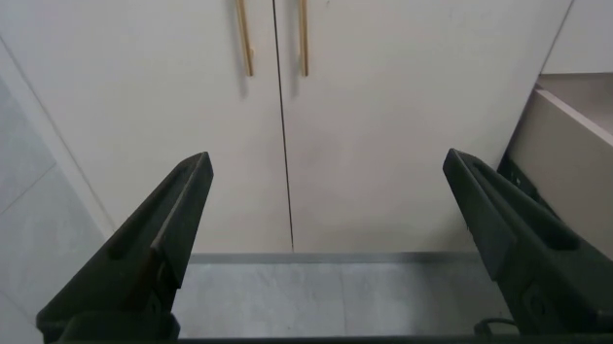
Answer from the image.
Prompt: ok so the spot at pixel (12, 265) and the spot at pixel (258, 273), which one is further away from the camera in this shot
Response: The spot at pixel (258, 273).

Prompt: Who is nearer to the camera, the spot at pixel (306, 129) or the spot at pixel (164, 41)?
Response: The spot at pixel (164, 41).

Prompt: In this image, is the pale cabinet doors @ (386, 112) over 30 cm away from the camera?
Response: Yep.

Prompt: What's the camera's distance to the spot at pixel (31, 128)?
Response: 51.9 cm.

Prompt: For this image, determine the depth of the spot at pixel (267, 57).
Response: 46.0 cm.

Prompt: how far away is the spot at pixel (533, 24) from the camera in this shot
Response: 44.0 cm.

